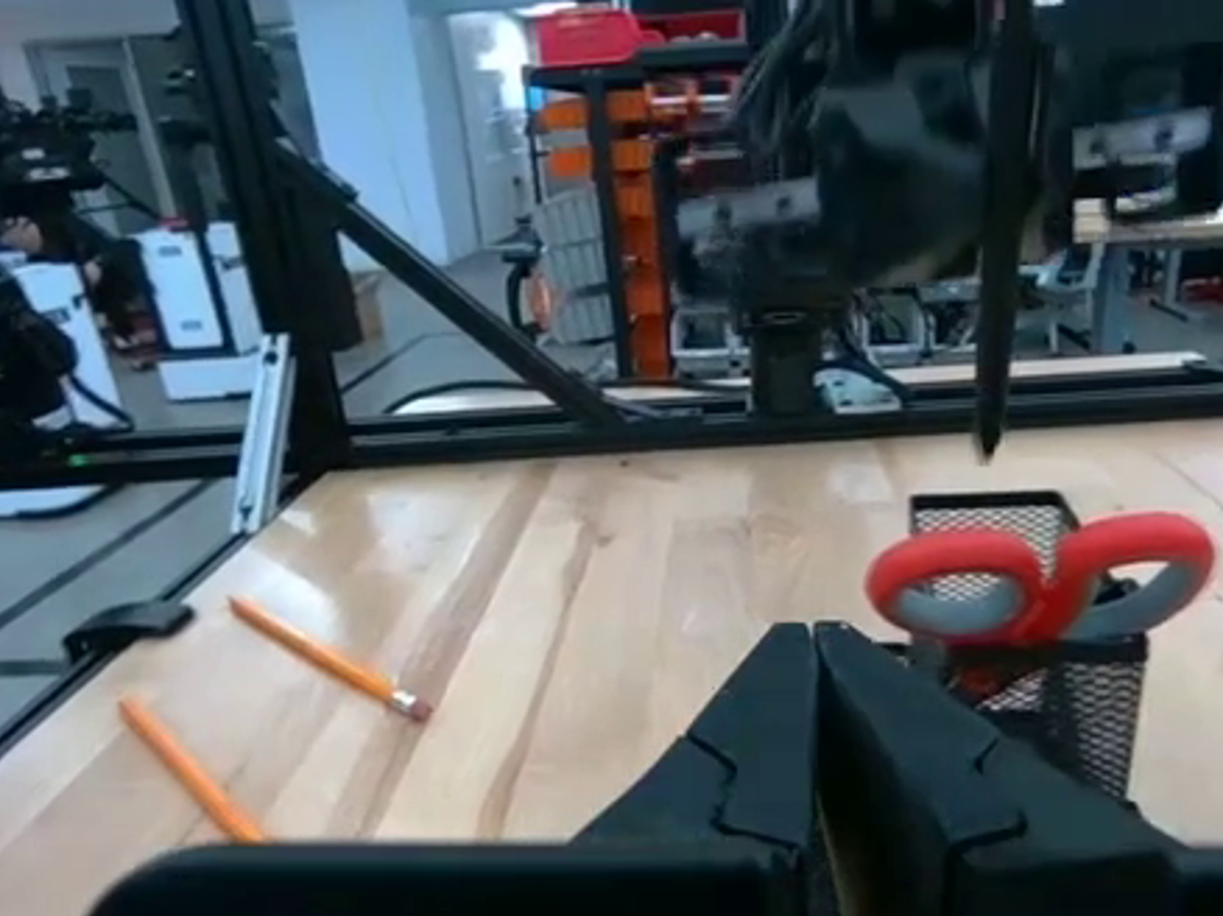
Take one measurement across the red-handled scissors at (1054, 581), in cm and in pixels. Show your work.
True size ≈ 7.2 cm
Endpoints: (873, 598), (1212, 567)
Size in pixels = √((1212 − 873)² + (598 − 567)²) = 340 px
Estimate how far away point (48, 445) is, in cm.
70.4
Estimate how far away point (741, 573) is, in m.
0.495
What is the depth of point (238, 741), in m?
0.385
